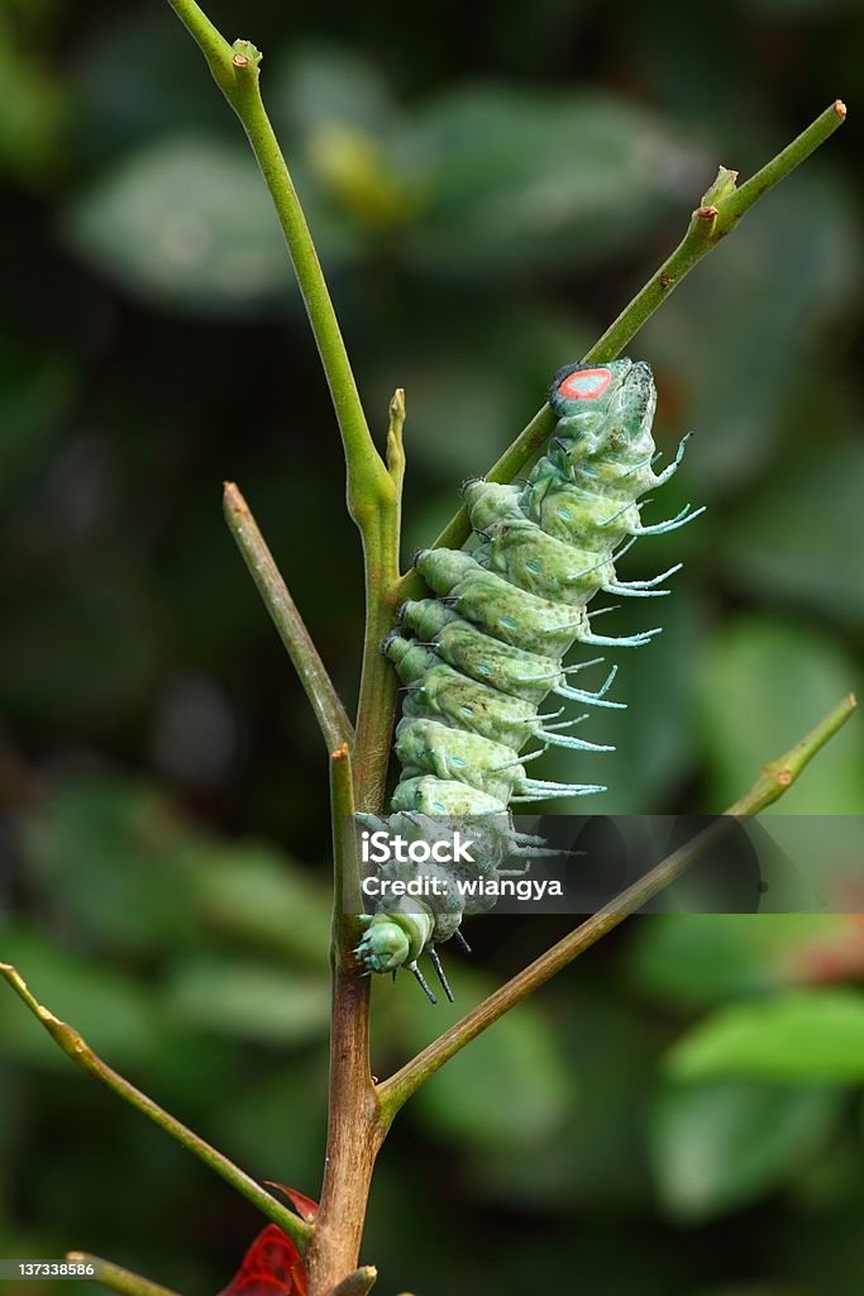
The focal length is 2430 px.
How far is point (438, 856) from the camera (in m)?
0.363
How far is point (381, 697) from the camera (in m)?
0.354
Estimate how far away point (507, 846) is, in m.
0.375
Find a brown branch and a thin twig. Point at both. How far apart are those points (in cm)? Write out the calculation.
Brown branch: at (287, 619), depth ≈ 35.3 cm
Thin twig: at (653, 294), depth ≈ 32.9 cm
Gap in the image plane ≈ 6.7 cm
Depth gap = 35.3 - 32.9 = 2.4 cm
Straight-line distance = √(gap in the image plane² + depth gap²) = √(6.7² + 2.4²) = 7.1 cm
